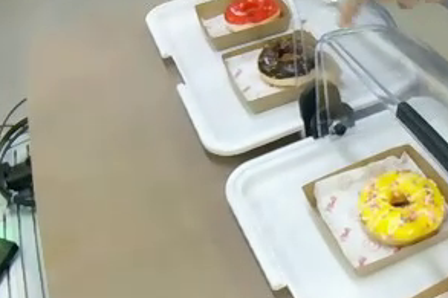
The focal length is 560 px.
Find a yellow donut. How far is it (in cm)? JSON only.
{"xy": [402, 205], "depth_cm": 60.3}
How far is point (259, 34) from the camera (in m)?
0.865
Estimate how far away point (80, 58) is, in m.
0.932
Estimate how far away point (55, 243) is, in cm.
65.0
